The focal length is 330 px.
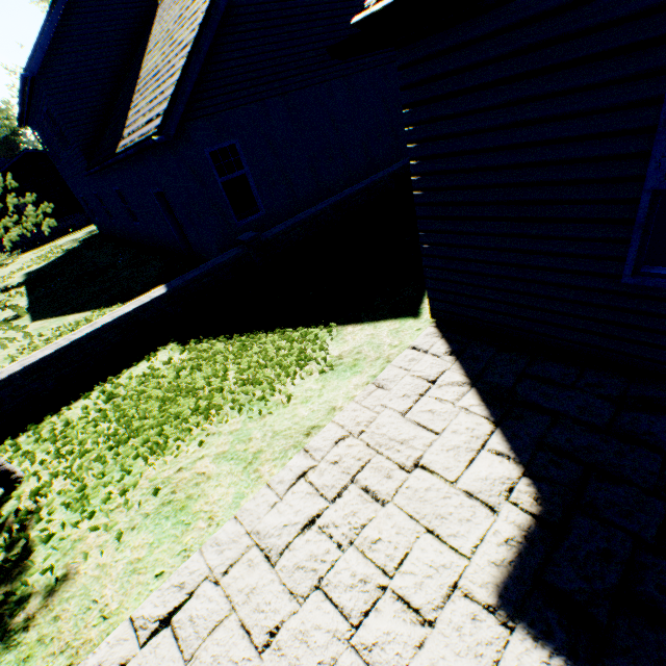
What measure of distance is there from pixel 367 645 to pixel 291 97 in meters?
11.8

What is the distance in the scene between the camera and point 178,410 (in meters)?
4.70

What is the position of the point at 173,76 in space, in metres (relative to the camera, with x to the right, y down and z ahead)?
(-3.72, -5.97, 7.75)

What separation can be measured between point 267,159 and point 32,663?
10.5m

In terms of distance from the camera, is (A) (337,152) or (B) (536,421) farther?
(A) (337,152)

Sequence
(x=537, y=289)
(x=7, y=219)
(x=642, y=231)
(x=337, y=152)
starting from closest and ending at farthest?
(x=642, y=231), (x=537, y=289), (x=7, y=219), (x=337, y=152)

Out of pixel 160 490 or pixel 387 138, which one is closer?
pixel 160 490

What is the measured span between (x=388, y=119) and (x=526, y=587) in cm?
1411

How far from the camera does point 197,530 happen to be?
3.22 meters

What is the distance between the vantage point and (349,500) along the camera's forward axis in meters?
3.05

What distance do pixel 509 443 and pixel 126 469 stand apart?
14.2 ft

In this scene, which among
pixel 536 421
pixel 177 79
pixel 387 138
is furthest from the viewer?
pixel 387 138

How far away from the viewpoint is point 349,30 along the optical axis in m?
10.4

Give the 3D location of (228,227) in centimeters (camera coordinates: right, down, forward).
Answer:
(-297, -300, 945)

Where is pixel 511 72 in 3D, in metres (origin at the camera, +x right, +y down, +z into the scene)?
(1.45, -2.11, 2.70)

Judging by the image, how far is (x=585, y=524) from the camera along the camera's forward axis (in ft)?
7.97

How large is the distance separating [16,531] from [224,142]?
8883 mm

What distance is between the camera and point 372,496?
119 inches

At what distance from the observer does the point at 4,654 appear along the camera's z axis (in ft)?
9.14

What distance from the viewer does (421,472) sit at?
307 centimetres

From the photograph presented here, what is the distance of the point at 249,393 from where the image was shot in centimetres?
452

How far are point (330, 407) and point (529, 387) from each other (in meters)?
2.19

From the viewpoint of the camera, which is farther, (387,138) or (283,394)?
(387,138)
